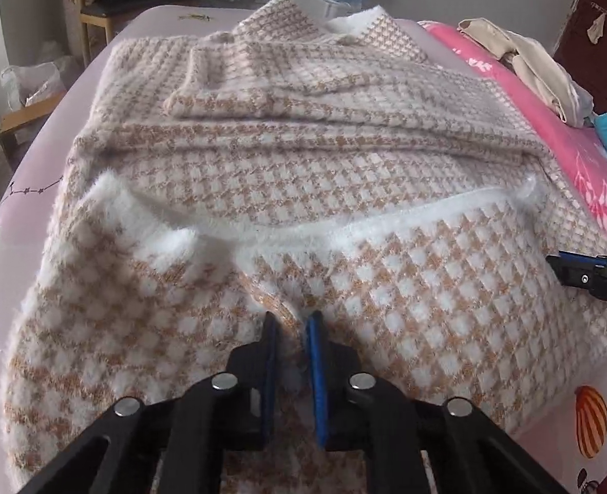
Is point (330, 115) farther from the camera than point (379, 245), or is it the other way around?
point (330, 115)
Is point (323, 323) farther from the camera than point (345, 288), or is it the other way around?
point (345, 288)
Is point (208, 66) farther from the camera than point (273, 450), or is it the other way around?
point (208, 66)
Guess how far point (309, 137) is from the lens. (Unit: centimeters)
19.9 centimeters
